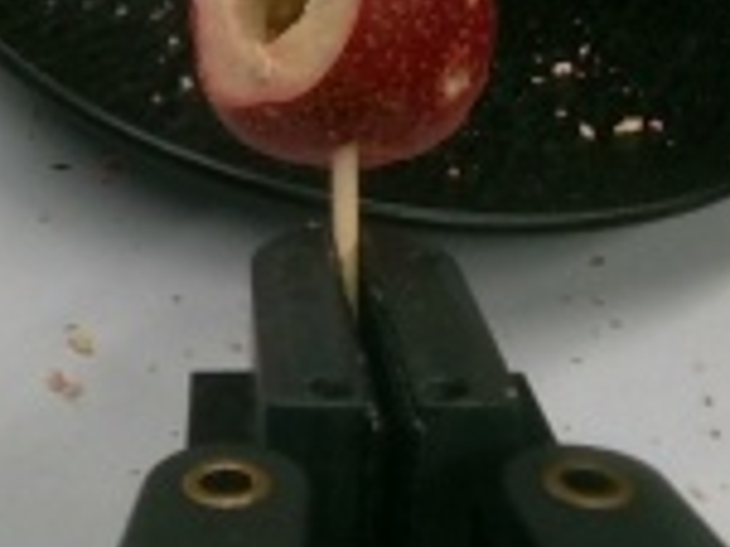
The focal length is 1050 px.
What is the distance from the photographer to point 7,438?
0.150m

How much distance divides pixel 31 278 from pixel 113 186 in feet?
0.081

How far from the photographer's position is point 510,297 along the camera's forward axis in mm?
187

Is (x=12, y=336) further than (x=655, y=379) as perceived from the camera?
No

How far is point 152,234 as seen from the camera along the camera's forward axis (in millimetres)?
179

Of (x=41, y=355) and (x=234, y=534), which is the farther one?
(x=41, y=355)

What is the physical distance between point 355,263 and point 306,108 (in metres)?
0.015

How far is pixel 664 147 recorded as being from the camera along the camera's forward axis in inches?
7.51

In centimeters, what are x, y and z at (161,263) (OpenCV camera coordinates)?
(-3.5, -0.2, 17.5)

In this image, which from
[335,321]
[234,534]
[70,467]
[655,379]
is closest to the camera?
[234,534]

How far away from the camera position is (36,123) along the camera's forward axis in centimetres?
18.9

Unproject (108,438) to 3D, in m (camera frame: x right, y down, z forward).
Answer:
(-0.038, 0.025, 0.154)

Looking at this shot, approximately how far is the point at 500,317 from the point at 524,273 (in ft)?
0.038

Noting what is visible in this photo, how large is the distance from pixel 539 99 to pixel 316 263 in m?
0.119

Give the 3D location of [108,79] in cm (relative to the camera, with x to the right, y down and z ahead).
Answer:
(-4.3, -3.2, 17.0)

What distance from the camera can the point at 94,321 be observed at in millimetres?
165

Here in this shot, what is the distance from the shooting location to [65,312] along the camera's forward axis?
0.166 metres

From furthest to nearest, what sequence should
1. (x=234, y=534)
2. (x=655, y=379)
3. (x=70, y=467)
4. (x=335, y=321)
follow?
(x=655, y=379)
(x=70, y=467)
(x=335, y=321)
(x=234, y=534)

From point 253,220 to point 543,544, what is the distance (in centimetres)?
12.9

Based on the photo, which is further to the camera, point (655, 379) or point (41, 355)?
point (655, 379)

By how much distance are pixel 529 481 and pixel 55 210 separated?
5.03 inches

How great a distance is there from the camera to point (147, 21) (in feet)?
0.629

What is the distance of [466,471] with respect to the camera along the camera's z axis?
0.075 metres
